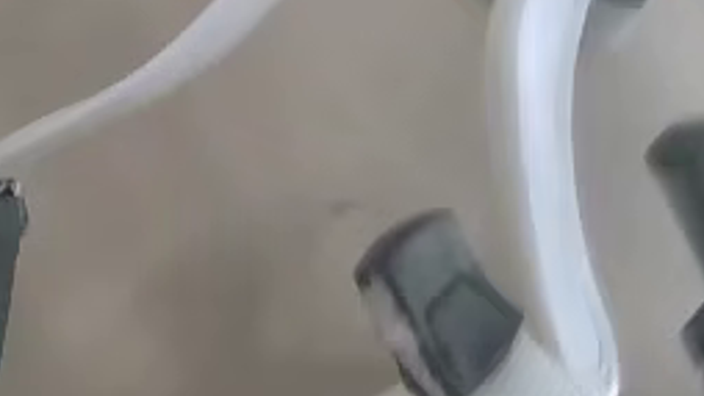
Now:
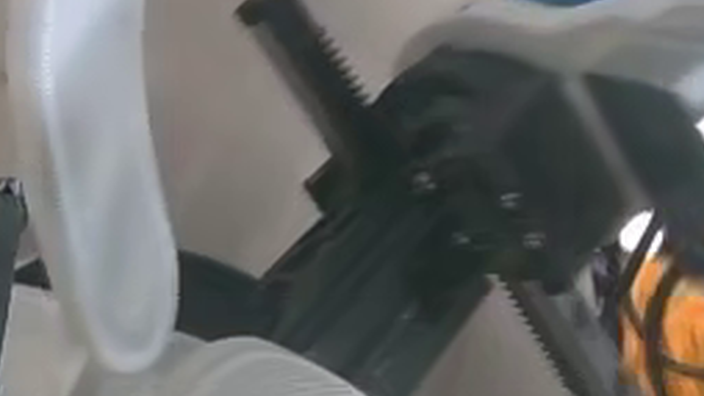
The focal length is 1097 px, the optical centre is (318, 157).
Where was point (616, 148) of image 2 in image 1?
out of view
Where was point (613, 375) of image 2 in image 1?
out of view
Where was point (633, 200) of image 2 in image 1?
out of view
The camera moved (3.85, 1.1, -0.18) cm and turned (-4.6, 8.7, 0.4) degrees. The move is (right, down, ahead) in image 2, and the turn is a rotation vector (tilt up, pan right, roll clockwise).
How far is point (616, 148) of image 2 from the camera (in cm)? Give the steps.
Match in image 1: out of view, so can't triangulate
Depth by eye ≈ 21.1 cm
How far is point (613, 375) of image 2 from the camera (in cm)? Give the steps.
Match in image 1: out of view, so can't triangulate
Depth by eye ≈ 22.9 cm
